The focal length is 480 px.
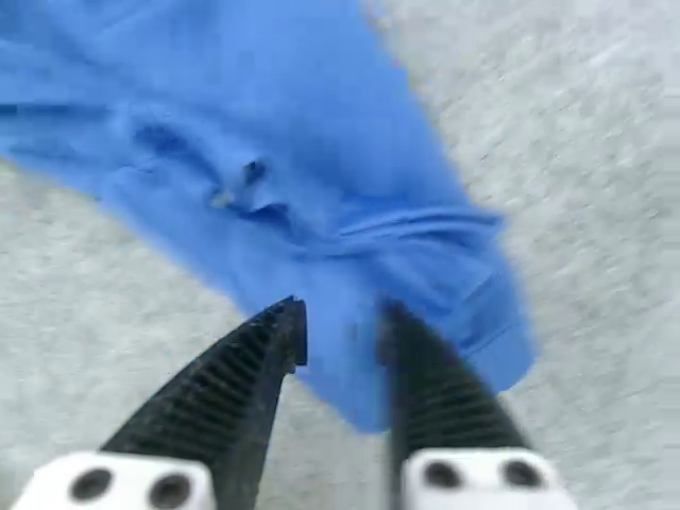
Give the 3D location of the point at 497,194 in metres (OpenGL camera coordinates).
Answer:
(0.063, 0.021, -0.187)

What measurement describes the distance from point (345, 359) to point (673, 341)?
0.507ft

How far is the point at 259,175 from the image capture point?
165 millimetres

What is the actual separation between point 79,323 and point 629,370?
24.4 cm

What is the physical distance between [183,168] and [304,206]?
1.74 inches

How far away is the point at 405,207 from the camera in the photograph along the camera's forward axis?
0.18m

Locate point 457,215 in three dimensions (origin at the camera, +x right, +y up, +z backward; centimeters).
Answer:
(4.5, 1.3, -17.8)

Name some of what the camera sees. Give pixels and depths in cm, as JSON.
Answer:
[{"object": "rumpled blue shirt", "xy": [266, 128], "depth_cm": 17.0}]

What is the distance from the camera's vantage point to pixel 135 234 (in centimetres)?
18.2

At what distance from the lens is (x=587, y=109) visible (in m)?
0.18

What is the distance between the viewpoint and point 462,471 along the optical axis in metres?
0.08

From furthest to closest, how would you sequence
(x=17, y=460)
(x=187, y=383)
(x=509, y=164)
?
(x=17, y=460) → (x=509, y=164) → (x=187, y=383)

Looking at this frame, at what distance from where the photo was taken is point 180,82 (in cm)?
16.2

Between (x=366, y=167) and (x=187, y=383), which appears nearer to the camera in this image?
(x=187, y=383)

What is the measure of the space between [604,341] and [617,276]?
3.3 cm

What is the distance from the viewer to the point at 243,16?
0.511 feet

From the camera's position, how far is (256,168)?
0.539ft

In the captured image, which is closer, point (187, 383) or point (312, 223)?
point (187, 383)
